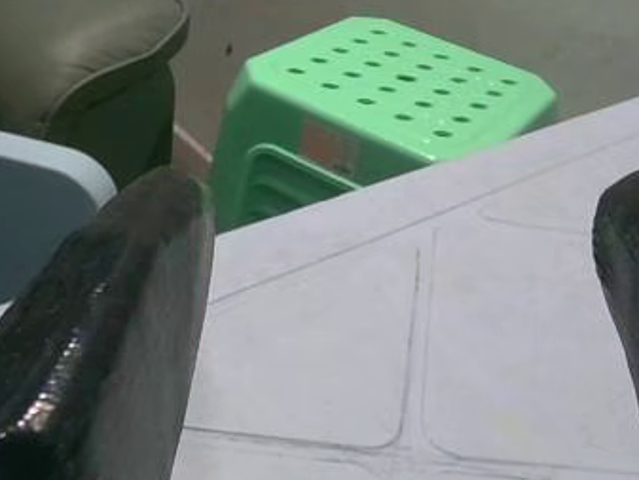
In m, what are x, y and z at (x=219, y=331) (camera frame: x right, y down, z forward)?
(-0.027, 0.024, 0.211)

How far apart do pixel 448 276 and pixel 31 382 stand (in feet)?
0.659

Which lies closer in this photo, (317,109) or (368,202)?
(368,202)

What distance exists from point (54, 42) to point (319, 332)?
0.691 meters

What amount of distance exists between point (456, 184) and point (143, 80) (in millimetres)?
615

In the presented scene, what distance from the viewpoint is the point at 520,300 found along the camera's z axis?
24.9 centimetres

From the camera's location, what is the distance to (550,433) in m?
0.206

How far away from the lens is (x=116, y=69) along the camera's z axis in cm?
80.8

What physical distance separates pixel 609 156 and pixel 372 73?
16.41 inches

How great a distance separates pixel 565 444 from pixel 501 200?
116 millimetres

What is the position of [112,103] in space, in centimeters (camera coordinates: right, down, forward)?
(-22.5, -15.0, 83.1)

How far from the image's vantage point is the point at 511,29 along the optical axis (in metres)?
0.863

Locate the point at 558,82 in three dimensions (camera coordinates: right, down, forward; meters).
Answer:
(0.270, -0.178, 0.845)

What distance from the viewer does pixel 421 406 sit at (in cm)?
20.4

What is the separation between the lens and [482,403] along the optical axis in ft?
0.689

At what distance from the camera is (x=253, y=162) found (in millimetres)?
729

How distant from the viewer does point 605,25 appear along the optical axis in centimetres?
79.3

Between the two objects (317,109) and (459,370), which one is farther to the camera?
(317,109)

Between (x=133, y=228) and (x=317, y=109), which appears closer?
(x=133, y=228)

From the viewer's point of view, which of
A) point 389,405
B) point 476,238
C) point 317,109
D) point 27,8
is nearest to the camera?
point 389,405

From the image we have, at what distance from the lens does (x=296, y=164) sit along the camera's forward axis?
69.7 centimetres

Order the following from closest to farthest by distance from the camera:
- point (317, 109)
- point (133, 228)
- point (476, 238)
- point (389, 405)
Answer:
point (133, 228), point (389, 405), point (476, 238), point (317, 109)

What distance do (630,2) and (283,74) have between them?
37.5 centimetres
